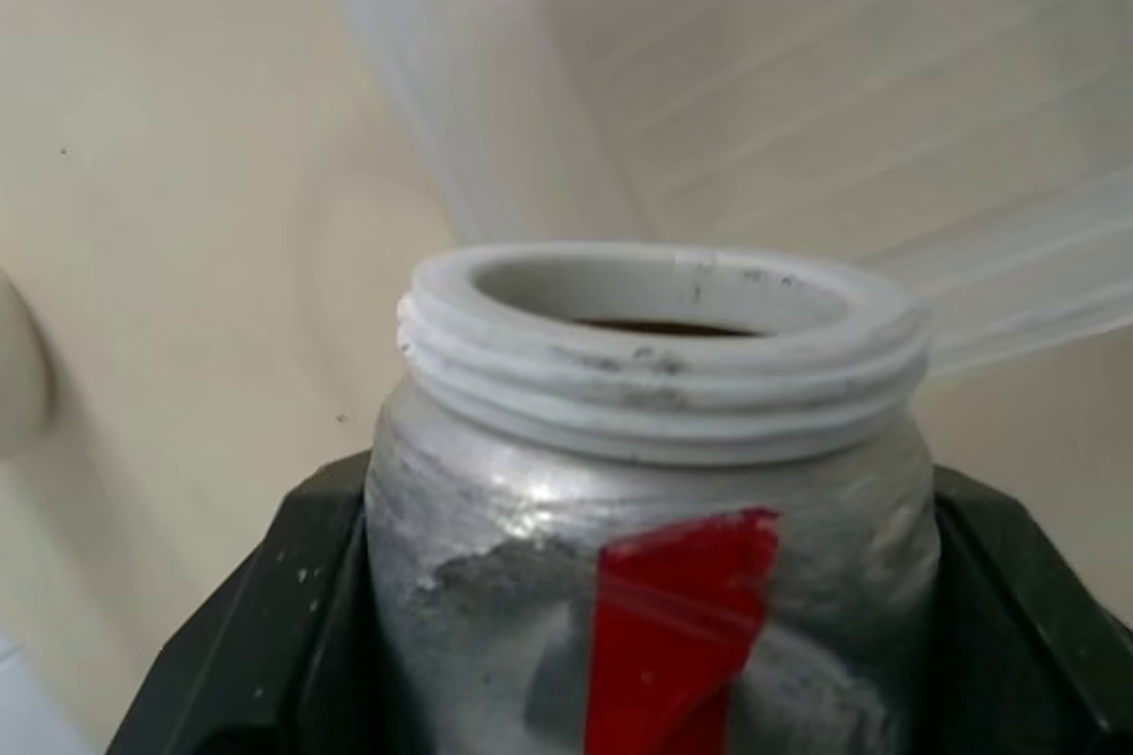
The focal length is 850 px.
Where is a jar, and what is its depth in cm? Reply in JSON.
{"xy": [646, 649], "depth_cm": 5.9}
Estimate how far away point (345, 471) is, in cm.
7.9
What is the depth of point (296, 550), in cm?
6.9
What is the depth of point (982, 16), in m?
0.135
